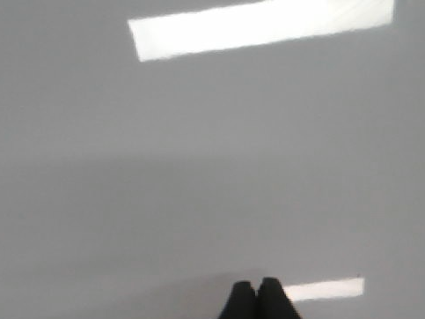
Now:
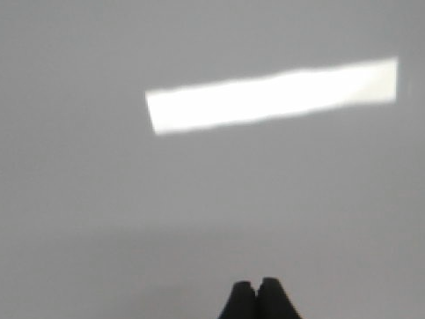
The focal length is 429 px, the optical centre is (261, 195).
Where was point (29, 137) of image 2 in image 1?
out of view
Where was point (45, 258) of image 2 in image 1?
[0, 151]
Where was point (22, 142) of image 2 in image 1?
out of view
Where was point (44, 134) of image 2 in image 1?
out of view
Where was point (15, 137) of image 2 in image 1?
out of view
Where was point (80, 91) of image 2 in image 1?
out of view
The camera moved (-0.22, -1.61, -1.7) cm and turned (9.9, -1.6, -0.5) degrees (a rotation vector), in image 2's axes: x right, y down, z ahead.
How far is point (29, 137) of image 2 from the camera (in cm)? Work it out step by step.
Same point in image 1: out of view, so can't triangulate
Depth by eye ≈ 19.3 cm
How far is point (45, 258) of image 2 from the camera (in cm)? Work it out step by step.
Same point in image 1: (0, 151)
Lens distortion: small
With the camera's turn undone = (0, 151) rotated by (-9.9, 1.6, 0.5) degrees = (17, 223)
Disparity in y = 223 - 258 = -35 px
Pixels from centre = 223 - 195 = 28 px
Depth = (focal length * move down - pixels from centre * move ahead) / disparity = (429 * (-1.61) - 28 * (-1.7)) / (-35) = (-690.69 - (-47.6)) / (-35) = -643.09 / (-35) = 18.4 cm
